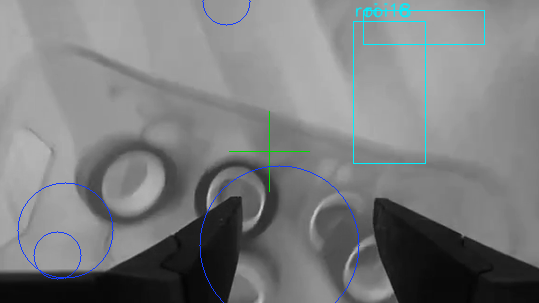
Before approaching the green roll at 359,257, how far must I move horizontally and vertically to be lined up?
Right by 3.9 centimeters, down by 7.2 centimeters.
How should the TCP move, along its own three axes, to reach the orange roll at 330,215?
Right by 2.4 centimeters, down by 6.1 centimeters, forward by 9.8 centimeters.
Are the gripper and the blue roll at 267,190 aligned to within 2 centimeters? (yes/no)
No.
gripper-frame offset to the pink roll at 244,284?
Left by 4.1 centimeters, down by 12.3 centimeters, forward by 9.6 centimeters.
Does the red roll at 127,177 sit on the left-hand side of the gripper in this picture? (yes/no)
Yes.
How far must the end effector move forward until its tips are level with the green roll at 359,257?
About 6.4 centimeters.
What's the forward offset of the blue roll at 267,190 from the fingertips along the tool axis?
About 9.6 centimeters.
